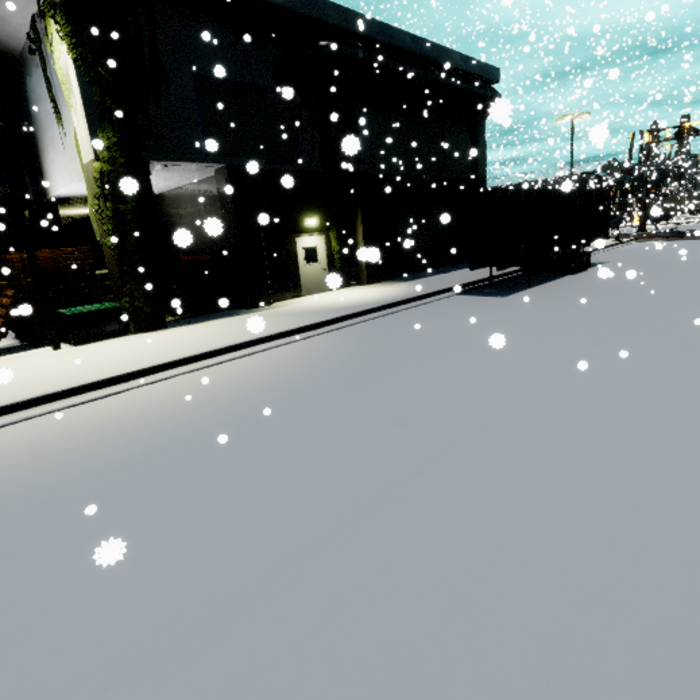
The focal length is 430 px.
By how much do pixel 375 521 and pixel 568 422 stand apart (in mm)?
3024

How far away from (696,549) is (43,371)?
1154 cm

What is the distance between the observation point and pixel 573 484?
4221mm

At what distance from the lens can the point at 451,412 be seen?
6181 millimetres

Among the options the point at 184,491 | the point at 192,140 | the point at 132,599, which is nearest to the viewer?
the point at 132,599

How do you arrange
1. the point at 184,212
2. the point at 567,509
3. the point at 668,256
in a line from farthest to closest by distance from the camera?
the point at 668,256
the point at 184,212
the point at 567,509

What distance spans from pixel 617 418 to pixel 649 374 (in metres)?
1.97

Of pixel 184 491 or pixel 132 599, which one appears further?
pixel 184 491

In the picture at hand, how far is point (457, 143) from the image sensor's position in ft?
77.9

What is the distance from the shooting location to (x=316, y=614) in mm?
3148

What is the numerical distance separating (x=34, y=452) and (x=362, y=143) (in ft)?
54.3

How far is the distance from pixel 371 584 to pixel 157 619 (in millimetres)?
1588

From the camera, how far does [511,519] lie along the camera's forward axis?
384cm

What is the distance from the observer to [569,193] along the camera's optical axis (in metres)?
17.6

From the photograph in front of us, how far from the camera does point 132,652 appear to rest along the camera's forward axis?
3036 mm

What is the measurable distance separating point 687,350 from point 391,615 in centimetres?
776

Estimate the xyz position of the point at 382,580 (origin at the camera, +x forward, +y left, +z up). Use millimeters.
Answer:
(3376, -257, -1777)

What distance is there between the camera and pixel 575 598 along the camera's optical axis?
3010 mm

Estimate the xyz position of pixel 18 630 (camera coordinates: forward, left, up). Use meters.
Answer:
(3.33, 2.43, -2.06)

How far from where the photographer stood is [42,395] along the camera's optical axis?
26.7 ft

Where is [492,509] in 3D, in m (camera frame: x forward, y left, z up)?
(4.01, -1.34, -1.48)

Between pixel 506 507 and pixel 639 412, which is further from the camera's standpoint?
pixel 639 412

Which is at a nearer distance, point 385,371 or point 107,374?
point 385,371
